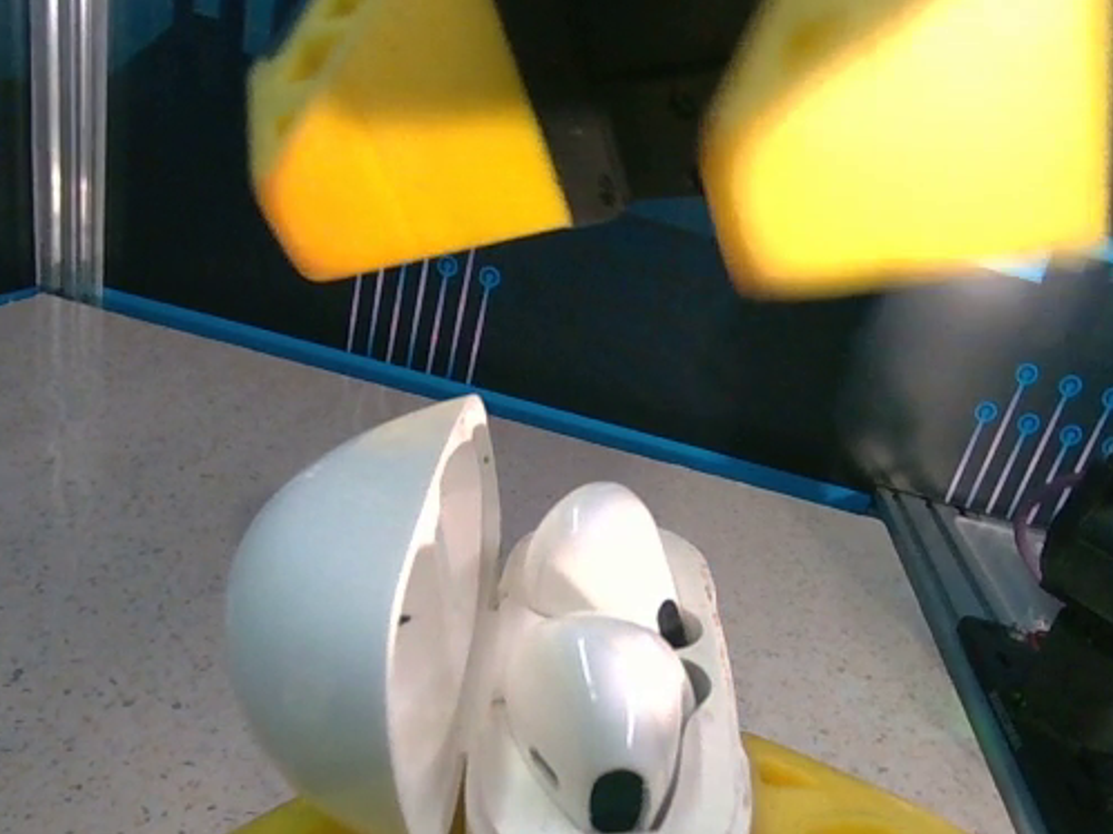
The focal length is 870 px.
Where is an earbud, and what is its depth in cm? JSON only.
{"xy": [598, 694], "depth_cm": 5.7}
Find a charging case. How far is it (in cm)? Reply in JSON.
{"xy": [375, 618], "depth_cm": 5.5}
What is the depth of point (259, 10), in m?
0.67
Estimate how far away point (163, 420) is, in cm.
55.0
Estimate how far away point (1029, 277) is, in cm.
67.3
